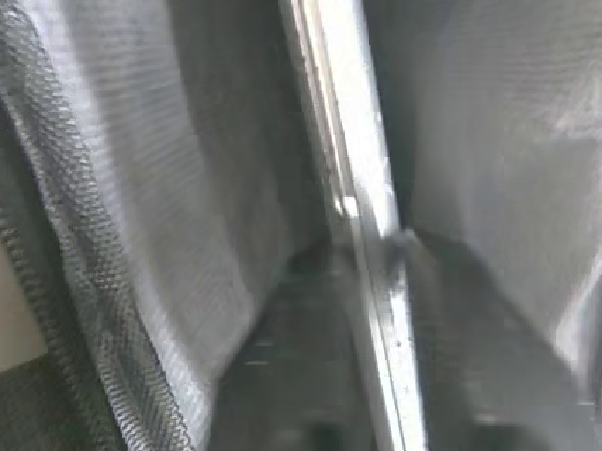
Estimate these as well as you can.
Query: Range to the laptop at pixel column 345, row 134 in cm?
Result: Around 8.3 cm.
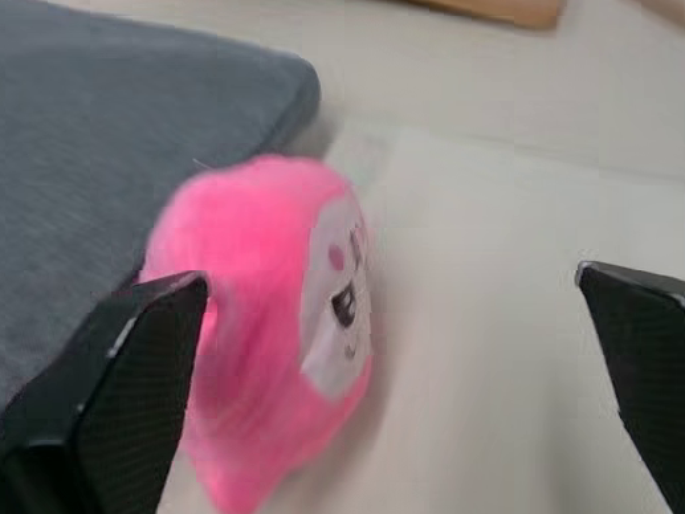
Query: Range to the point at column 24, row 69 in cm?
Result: Around 22.2 cm.
